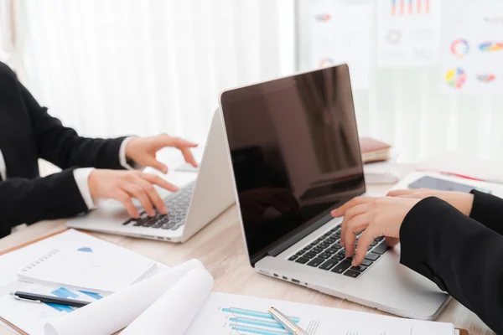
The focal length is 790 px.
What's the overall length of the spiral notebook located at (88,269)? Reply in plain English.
The estimated length of the spiral notebook located at (88,269) is 201 mm.
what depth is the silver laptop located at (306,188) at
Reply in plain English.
The silver laptop located at (306,188) appears at a camera distance of 1268 mm.
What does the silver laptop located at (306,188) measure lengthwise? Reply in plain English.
A ruler laid along the silver laptop located at (306,188) would read about 407 mm.
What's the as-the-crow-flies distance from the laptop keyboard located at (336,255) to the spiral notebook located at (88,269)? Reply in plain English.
Straight-line distance, the laptop keyboard located at (336,255) to the spiral notebook located at (88,269): 366 mm.
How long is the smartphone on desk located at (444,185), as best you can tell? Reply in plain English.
Lengthwise, the smartphone on desk located at (444,185) comes in at around 147 mm.
